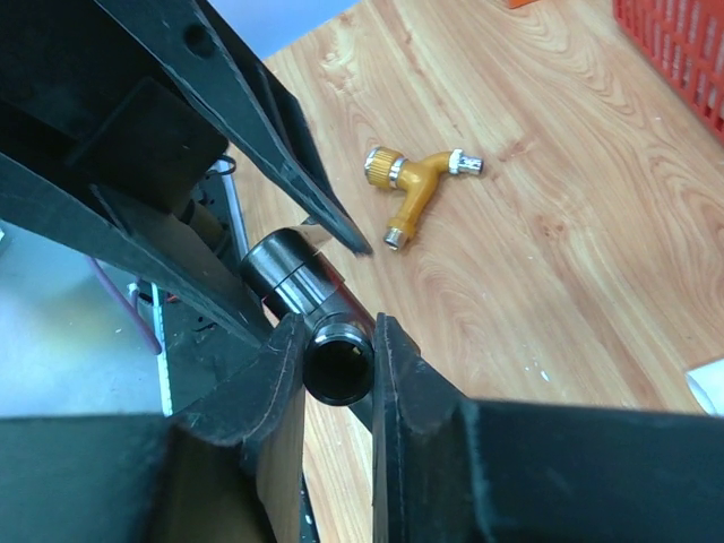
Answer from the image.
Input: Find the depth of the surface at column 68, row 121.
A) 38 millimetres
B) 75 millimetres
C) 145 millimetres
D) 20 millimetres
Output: C) 145 millimetres
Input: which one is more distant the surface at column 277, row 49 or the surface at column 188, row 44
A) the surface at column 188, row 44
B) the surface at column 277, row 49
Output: B) the surface at column 277, row 49
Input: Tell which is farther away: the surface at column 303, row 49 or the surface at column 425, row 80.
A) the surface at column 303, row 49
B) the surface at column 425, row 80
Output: A) the surface at column 303, row 49
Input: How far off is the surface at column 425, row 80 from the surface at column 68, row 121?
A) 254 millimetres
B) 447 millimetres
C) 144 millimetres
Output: B) 447 millimetres
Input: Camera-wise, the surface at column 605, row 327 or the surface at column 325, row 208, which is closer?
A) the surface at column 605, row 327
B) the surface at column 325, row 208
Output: B) the surface at column 325, row 208
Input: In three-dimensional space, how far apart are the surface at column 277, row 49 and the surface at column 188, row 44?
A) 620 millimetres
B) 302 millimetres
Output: A) 620 millimetres
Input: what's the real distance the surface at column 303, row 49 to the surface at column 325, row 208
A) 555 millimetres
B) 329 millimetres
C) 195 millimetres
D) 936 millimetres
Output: A) 555 millimetres
